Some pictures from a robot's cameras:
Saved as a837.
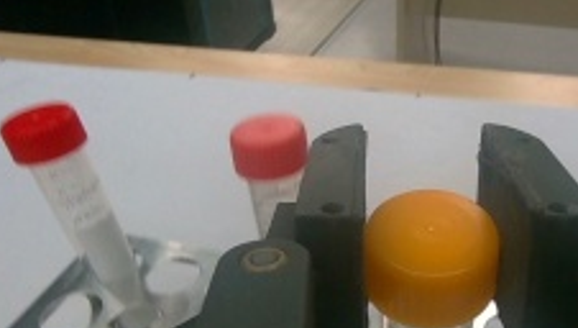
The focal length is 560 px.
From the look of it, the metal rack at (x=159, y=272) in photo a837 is 306 mm from the camera.
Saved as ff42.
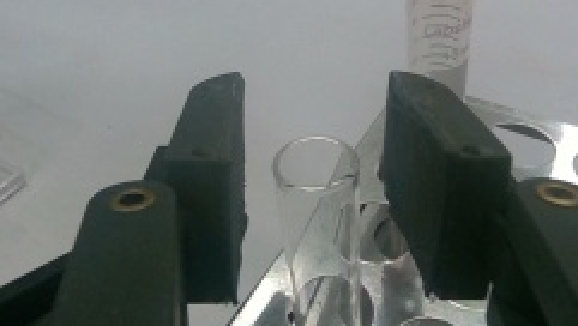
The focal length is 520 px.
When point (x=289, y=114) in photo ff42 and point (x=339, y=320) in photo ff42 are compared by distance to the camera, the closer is point (x=339, y=320) in photo ff42.
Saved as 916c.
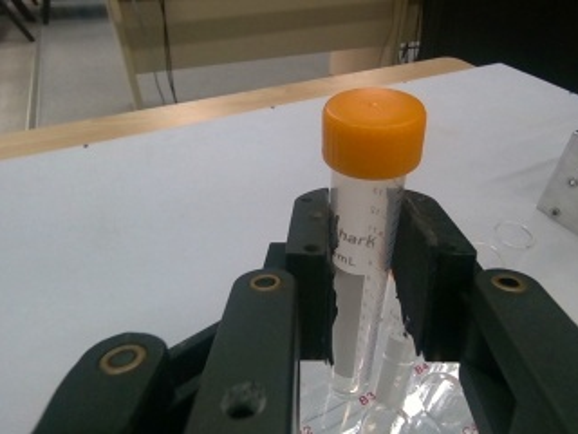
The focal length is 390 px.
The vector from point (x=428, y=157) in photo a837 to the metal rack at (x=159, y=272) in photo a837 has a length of 186 mm.
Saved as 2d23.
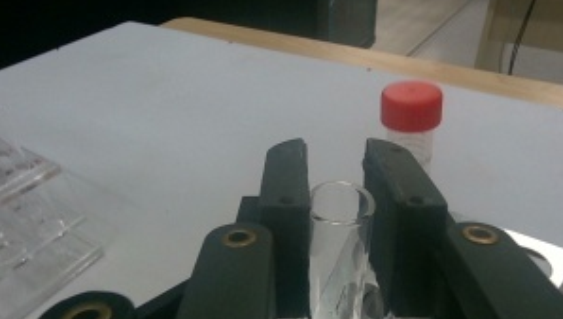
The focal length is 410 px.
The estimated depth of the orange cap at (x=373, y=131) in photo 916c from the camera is 67 mm.
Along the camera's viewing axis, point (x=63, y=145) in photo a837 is 176 mm out.
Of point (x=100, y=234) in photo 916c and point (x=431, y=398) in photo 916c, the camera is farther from point (x=100, y=234) in photo 916c.
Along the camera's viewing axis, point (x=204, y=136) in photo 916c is 415 mm out.
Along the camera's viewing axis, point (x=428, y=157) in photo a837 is 374 mm out.
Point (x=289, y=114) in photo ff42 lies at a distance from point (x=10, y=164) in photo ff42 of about 143 mm.
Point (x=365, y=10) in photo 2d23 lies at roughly 2015 mm from the camera.
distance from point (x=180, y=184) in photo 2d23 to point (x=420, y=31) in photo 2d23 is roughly 2574 mm
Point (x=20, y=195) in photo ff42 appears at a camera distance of 246 mm.
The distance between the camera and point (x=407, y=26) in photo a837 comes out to 1630 mm.
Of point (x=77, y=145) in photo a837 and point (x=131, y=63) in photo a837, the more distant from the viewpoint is point (x=131, y=63) in photo a837.
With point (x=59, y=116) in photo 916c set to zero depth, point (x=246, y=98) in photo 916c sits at -1477 mm.
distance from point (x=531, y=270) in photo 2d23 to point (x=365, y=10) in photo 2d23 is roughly 2123 mm
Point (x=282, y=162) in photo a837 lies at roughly 152 mm from the camera.
